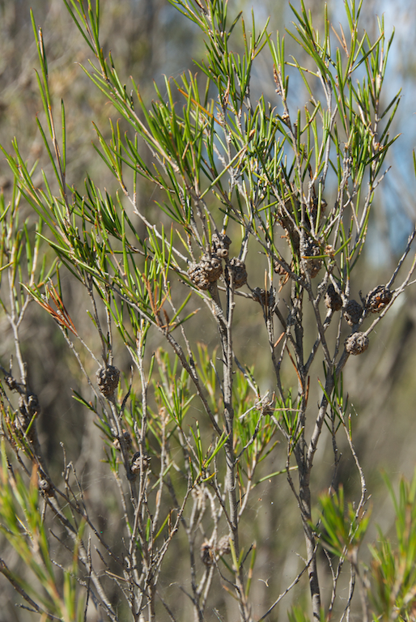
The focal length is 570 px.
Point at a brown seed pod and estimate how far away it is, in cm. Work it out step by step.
Location: (311, 256)
Edge pixels: (309, 238), (314, 278)
Size in pixels = sqrt((314 - 309)**2 + (278 - 238)**2) = 40 px
Real size ~ 1.9 cm
Distance = focal length * real size / size in pixels = 570 * 1.9 / 40 = 27.1 cm
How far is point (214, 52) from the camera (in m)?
0.283
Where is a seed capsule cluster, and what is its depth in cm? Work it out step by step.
Location: (215, 265)
Edge pixels: (191, 279), (236, 257)
Size in pixels = sqrt((236 - 191)**2 + (279 - 257)**2) = 50 px
Real size ~ 2.3 cm
Distance = focal length * real size / size in pixels = 570 * 2.3 / 50 = 26.2 cm
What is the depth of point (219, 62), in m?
0.284
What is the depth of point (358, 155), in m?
0.289
